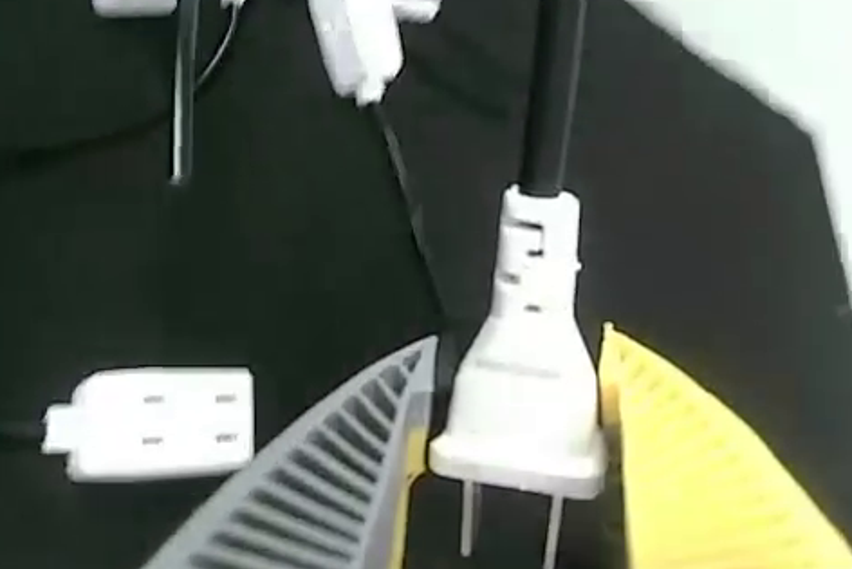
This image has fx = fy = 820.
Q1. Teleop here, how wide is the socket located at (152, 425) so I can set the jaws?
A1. About 0.033 metres, judging by the image.

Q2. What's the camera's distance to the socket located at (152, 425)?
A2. The camera is 0.250 metres from the socket located at (152, 425).

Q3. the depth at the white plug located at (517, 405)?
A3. Estimated at 0.112 metres.

